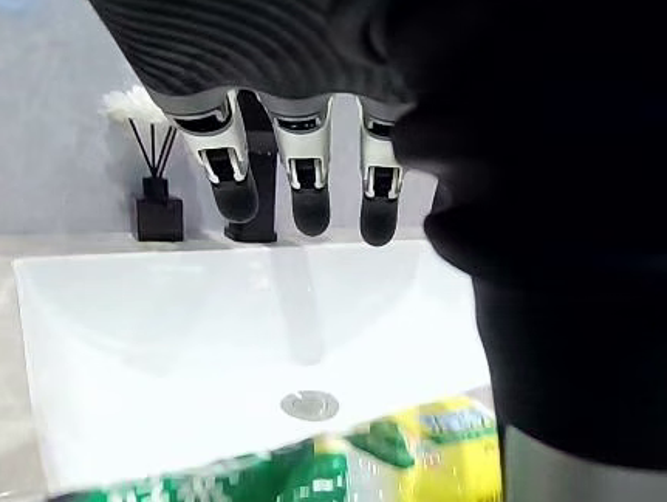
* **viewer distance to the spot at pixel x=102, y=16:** 7.2 cm
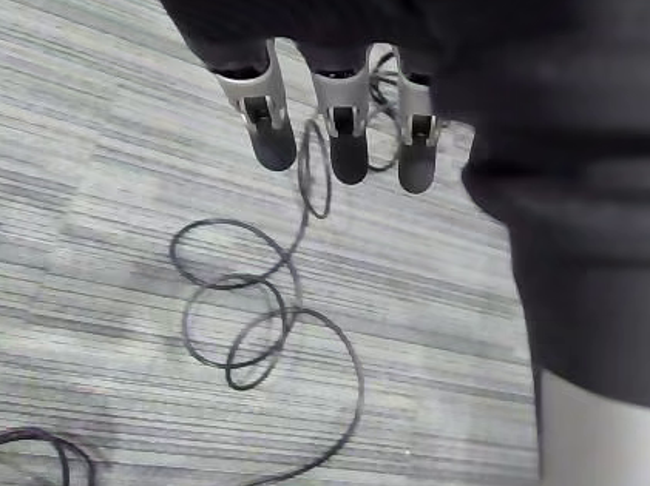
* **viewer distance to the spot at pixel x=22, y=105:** 59.2 cm
